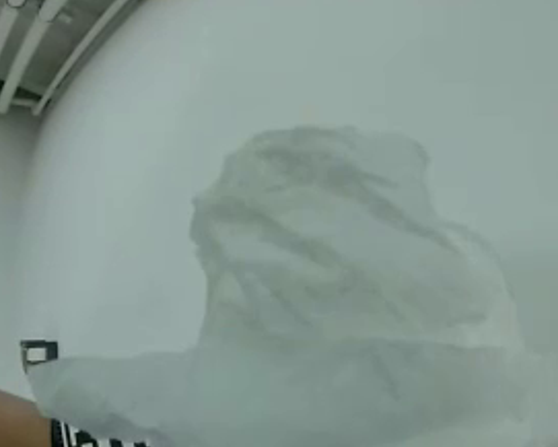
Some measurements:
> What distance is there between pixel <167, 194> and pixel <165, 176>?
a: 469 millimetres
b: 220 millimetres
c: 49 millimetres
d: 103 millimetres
c
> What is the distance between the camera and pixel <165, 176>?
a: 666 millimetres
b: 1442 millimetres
a
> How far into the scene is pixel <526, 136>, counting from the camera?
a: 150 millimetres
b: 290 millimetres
b
